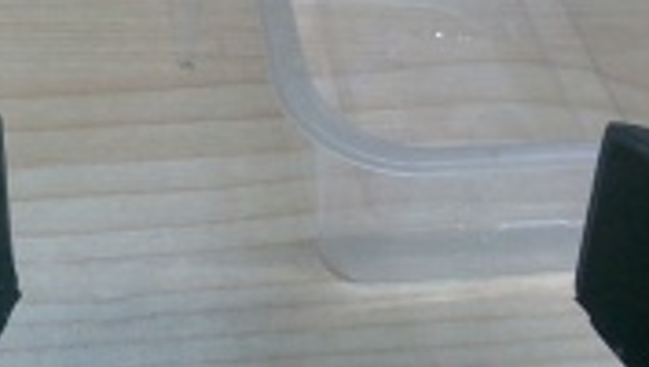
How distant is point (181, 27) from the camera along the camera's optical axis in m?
0.208

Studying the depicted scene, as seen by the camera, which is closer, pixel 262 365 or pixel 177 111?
pixel 262 365

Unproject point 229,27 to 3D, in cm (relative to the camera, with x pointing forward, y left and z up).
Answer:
(21.0, 2.6, 4.2)

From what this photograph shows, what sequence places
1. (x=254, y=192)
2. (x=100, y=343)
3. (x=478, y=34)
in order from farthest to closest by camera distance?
1. (x=478, y=34)
2. (x=254, y=192)
3. (x=100, y=343)

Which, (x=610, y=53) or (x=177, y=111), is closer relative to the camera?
(x=177, y=111)

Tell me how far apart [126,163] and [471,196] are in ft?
0.266

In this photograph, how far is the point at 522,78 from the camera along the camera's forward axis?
21.3 cm

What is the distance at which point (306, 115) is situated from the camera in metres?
0.131

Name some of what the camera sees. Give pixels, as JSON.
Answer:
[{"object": "clear container", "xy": [581, 16]}]

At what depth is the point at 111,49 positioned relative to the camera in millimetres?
200

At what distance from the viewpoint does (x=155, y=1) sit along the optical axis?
0.212 metres

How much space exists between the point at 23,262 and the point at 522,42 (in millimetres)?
141

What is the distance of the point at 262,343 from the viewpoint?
0.526 ft

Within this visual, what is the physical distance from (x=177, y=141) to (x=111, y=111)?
18 mm

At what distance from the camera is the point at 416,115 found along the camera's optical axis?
0.658ft

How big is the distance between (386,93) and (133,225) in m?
0.073

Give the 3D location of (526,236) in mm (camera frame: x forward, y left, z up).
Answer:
(173, -41, -11)

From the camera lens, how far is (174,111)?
0.191 meters
